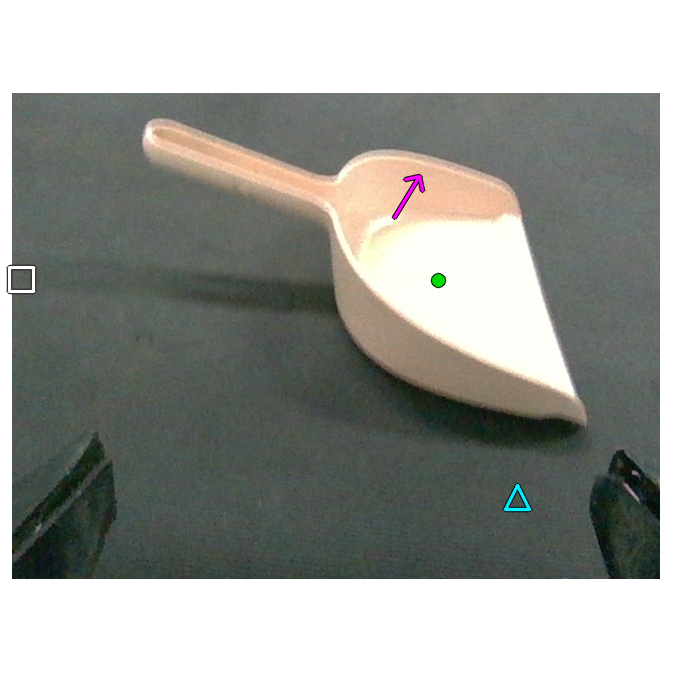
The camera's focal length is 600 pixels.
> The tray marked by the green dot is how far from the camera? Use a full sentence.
The camera is separated from the tray marked by the green dot by 17.0 inches.
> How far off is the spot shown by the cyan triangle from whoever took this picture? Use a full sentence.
Seen from the camera, the spot shown by the cyan triangle lies at a depth of 12.2 inches.
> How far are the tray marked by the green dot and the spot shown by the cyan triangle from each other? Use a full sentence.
A straight line from the tray marked by the green dot to the spot shown by the cyan triangle would be 6.8 inches long.
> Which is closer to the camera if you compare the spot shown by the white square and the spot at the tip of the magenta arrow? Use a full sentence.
Looking at the spot shown by the white square and the spot at the tip of the magenta arrow, the camera sits closer to the spot shown by the white square.
